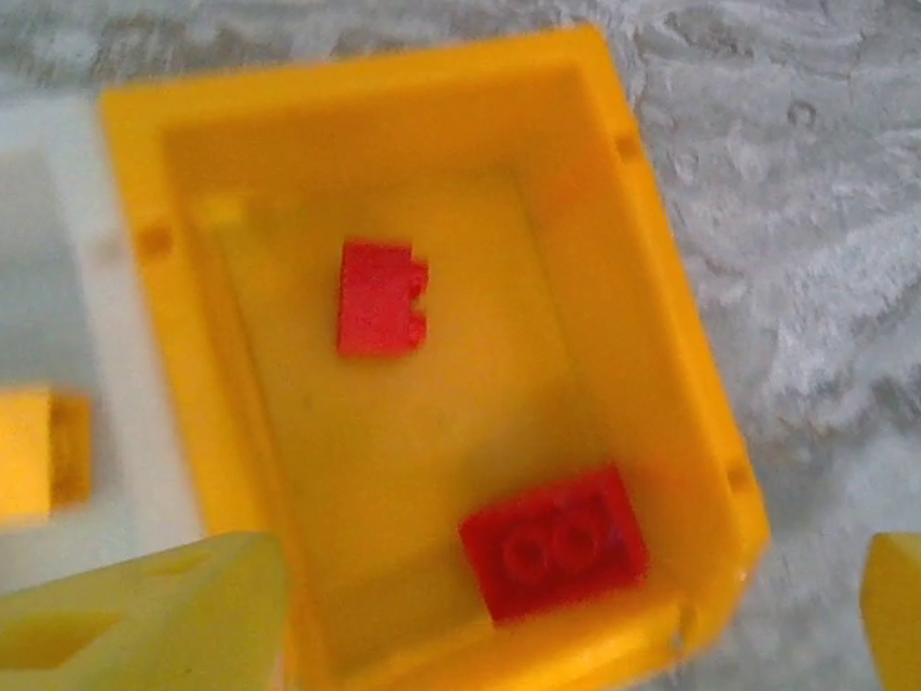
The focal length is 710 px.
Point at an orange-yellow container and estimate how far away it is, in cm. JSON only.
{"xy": [652, 362], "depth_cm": 19.0}
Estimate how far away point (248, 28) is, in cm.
23.7
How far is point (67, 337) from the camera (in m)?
0.206
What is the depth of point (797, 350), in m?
0.278
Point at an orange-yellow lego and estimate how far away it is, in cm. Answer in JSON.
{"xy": [31, 451], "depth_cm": 17.2}
